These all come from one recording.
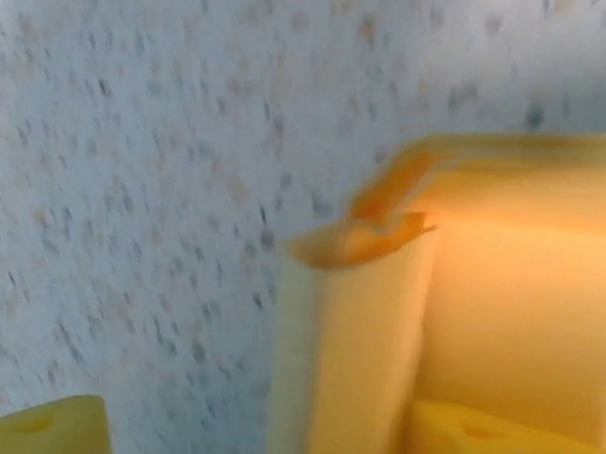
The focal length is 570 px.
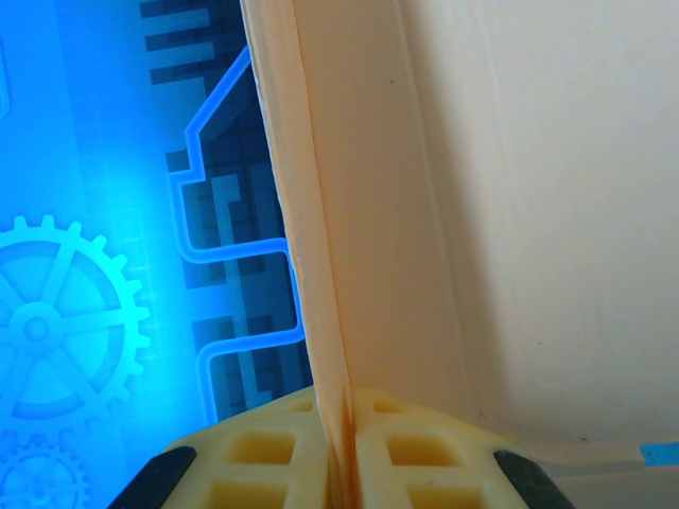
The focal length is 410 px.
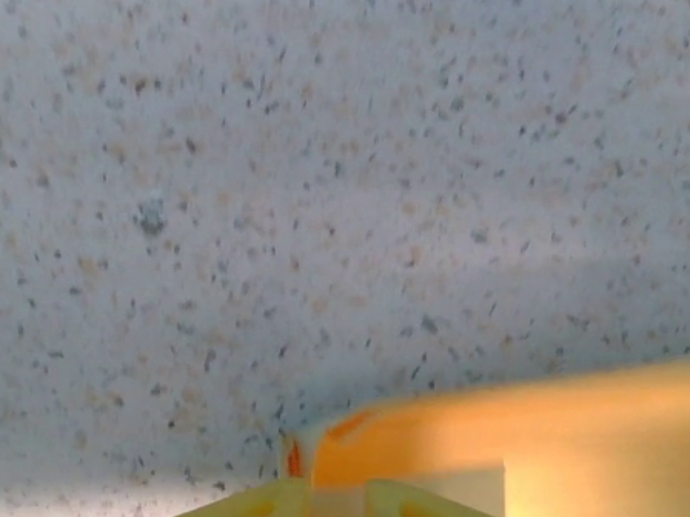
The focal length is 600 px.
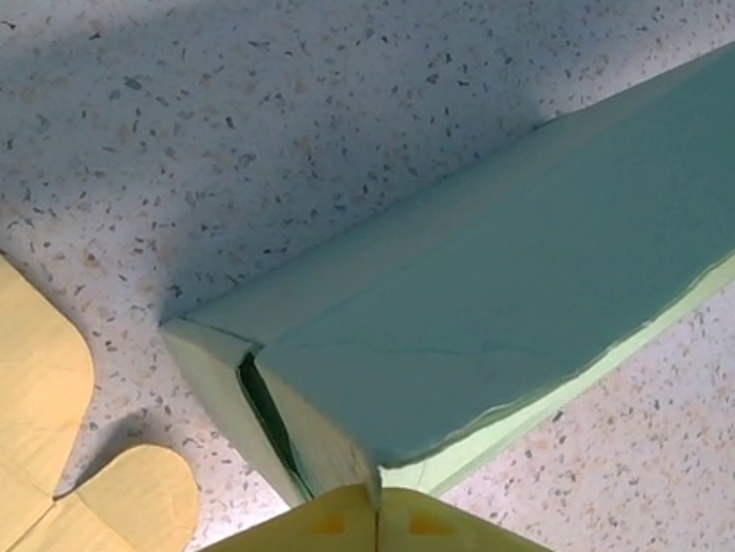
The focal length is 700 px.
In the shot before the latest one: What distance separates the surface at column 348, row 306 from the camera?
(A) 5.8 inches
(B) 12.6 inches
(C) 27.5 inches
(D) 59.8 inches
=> A
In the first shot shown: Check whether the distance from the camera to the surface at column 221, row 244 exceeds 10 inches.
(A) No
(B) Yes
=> A
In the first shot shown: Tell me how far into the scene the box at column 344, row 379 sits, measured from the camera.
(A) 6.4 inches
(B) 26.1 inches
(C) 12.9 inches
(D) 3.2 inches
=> D
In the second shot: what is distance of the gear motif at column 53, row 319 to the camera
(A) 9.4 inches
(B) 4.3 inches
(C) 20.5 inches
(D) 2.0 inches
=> C
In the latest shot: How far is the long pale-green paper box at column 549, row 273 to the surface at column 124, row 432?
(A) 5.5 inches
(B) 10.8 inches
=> A
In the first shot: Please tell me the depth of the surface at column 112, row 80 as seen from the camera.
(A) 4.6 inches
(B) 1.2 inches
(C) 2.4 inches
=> A
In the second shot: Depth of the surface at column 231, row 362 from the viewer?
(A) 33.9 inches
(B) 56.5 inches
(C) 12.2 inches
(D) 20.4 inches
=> D
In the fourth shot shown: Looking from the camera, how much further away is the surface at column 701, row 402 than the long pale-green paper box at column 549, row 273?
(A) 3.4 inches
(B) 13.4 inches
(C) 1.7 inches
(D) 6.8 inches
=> D
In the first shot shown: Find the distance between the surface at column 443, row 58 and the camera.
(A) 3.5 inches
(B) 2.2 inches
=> A
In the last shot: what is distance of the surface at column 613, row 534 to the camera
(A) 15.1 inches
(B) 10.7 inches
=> B
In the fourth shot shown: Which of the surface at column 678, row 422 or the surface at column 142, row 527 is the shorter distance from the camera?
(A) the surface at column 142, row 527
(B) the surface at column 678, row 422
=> A
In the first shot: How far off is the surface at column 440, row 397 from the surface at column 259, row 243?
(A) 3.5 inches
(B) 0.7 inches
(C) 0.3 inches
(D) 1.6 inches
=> D
